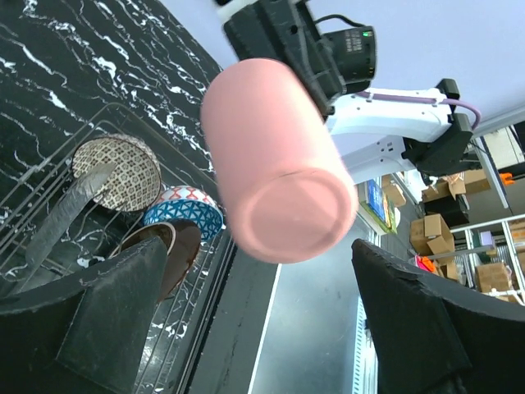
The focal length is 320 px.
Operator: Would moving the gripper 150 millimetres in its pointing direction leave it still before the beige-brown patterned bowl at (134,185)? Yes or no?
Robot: Yes
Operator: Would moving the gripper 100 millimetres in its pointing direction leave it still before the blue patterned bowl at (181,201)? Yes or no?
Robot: Yes
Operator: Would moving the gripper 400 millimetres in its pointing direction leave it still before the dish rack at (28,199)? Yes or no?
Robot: No
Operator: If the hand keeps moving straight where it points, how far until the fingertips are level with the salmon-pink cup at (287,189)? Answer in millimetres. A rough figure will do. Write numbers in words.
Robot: Eleven millimetres
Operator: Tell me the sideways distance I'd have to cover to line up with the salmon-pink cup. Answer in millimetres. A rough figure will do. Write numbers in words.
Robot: Twelve millimetres to the right
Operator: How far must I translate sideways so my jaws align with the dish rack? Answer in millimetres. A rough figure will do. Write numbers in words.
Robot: Three hundred six millimetres to the left
